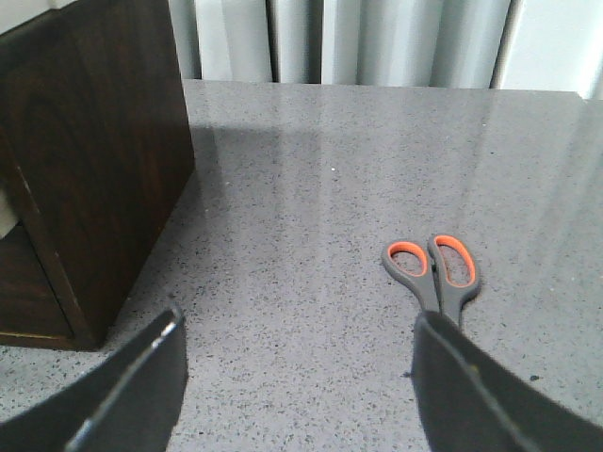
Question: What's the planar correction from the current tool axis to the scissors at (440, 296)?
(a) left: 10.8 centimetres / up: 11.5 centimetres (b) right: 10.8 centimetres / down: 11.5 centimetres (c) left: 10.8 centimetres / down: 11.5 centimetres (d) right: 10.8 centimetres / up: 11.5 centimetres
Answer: (b)

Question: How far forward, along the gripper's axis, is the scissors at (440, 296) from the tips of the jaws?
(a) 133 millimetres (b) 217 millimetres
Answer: (b)

